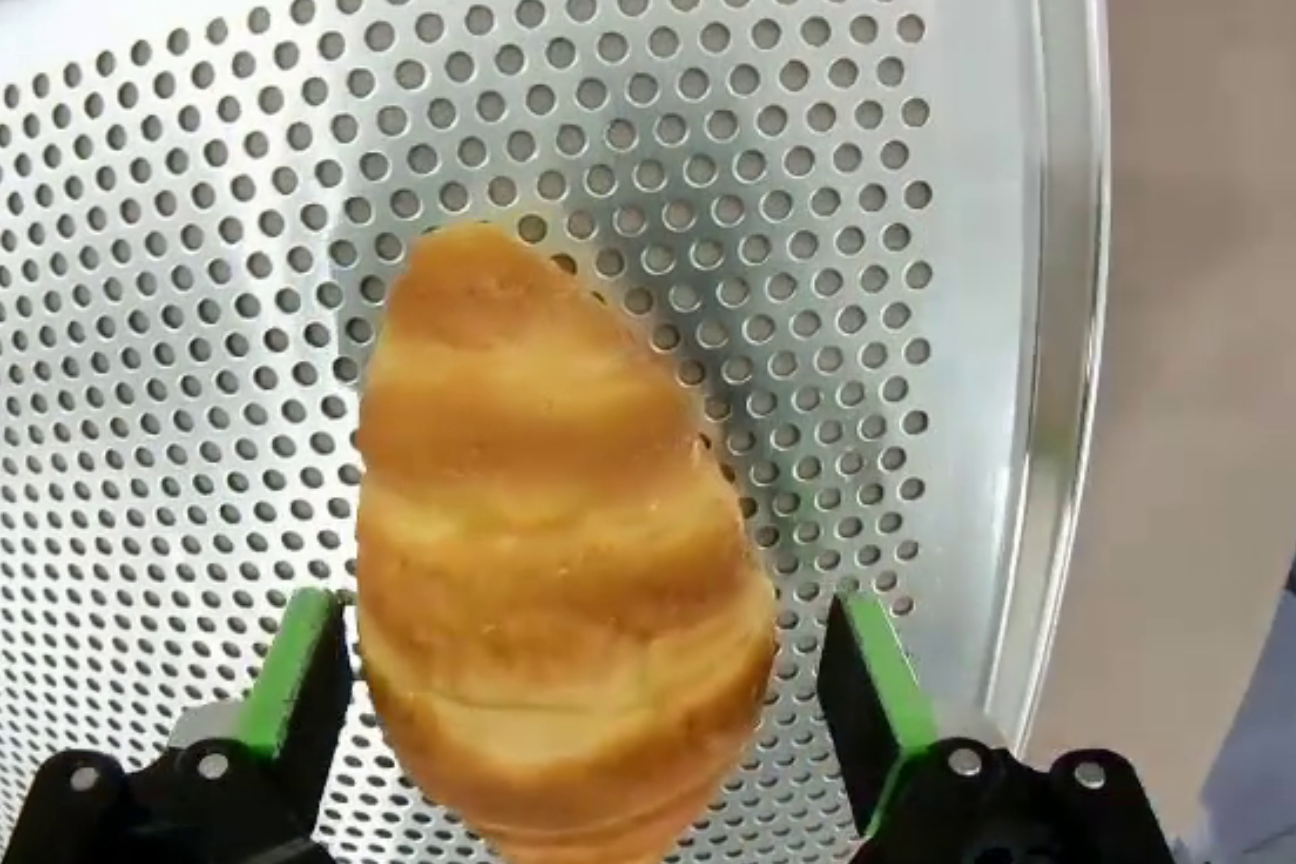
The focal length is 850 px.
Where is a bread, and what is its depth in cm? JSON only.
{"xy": [538, 494], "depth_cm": 11.4}
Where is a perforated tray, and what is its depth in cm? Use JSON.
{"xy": [64, 261], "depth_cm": 14.4}
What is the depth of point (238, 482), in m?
0.161
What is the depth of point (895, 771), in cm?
9.2
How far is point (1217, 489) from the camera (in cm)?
15.1
